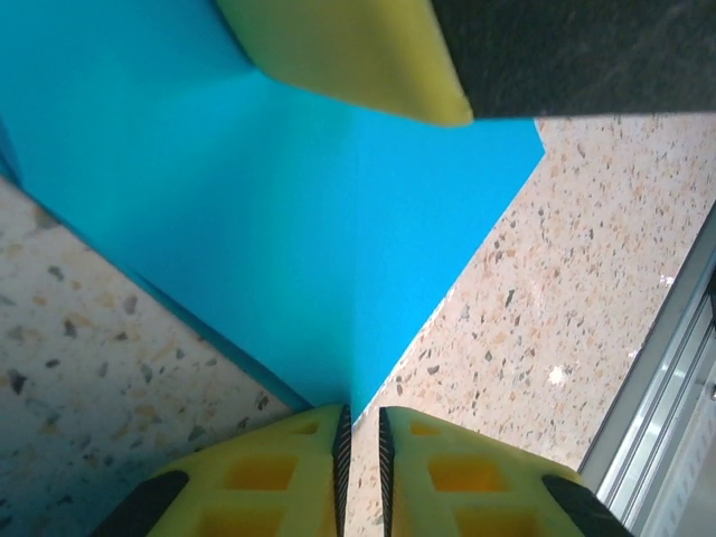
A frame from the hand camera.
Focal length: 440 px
**Question:** Lateral shift needed to align the end effector with the blue paper at (307, 223)? Measure in centimeters.
**Answer:** 1.1 to the left

**Question:** How far is the blue paper at (307, 223) in front of your fingers, counting only the gripper's forward direction? Measure in centimeters. Digits only.
**Answer:** 1.0

